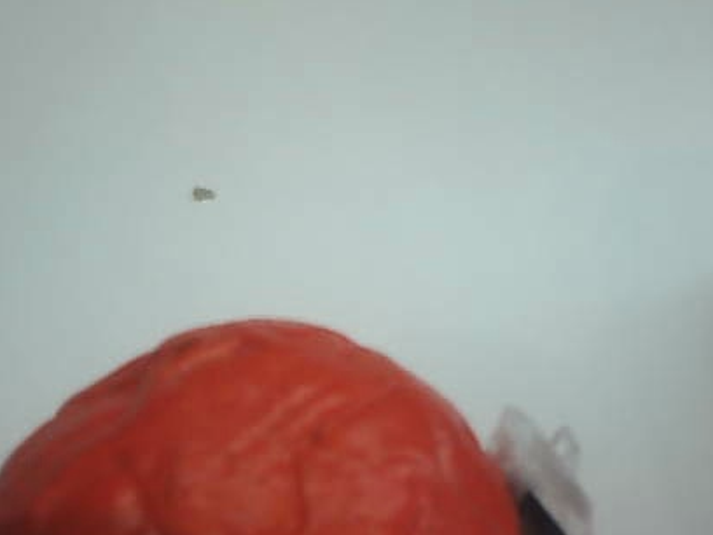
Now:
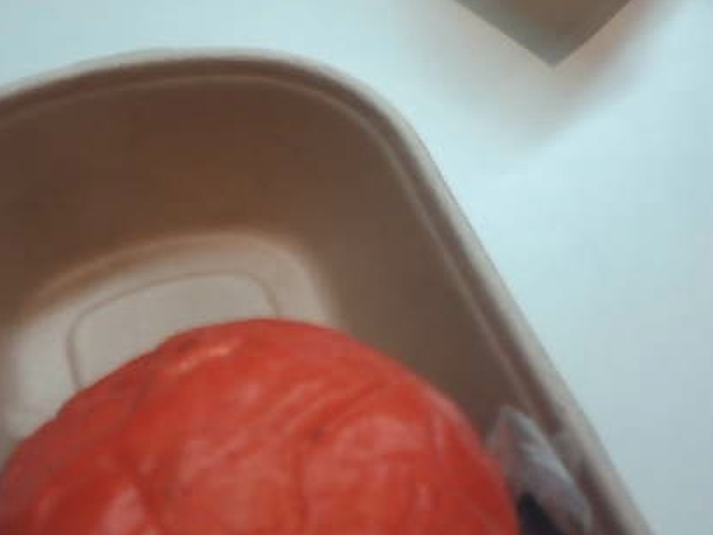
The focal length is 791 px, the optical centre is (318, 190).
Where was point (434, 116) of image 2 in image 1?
out of view
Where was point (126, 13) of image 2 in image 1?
out of view
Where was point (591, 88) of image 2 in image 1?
out of view
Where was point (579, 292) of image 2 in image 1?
out of view
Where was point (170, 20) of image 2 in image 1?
out of view
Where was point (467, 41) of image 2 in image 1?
out of view
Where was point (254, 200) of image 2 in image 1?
out of view
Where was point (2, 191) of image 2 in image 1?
out of view
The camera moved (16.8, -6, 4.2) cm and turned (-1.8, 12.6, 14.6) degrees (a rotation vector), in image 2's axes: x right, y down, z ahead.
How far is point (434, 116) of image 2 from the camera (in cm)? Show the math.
Same point in image 1: out of view, so can't triangulate
Depth ≈ 24.8 cm
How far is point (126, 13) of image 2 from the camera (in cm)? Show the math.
Same point in image 1: out of view, so can't triangulate
Depth ≈ 25.8 cm
